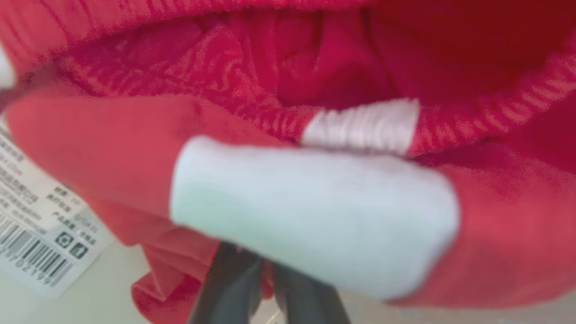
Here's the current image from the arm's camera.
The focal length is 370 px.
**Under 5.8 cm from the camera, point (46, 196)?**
No

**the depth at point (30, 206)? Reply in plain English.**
It's about 13.2 cm away.

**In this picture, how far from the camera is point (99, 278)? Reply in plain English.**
The camera is 14.5 cm from point (99, 278).

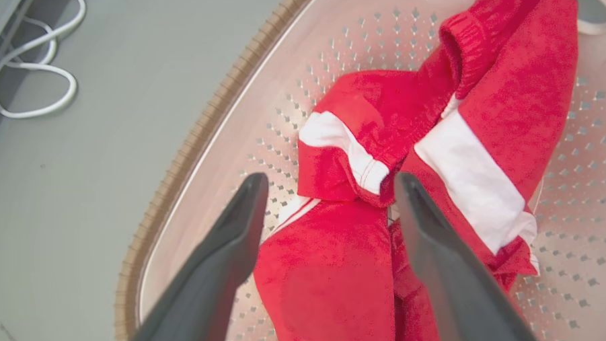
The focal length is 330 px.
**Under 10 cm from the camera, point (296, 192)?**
No

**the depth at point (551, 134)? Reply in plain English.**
It's about 17.0 cm away.

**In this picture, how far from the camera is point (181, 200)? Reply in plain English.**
The camera is 20.1 cm from point (181, 200).

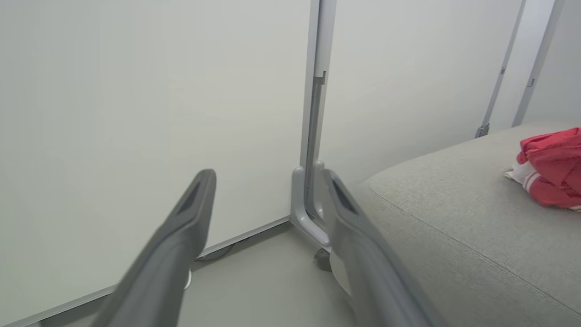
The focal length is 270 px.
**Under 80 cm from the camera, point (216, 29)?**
Yes

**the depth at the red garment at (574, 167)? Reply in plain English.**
It's about 35.3 cm away.

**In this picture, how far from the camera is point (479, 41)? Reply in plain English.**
The camera is 110.9 cm from point (479, 41).

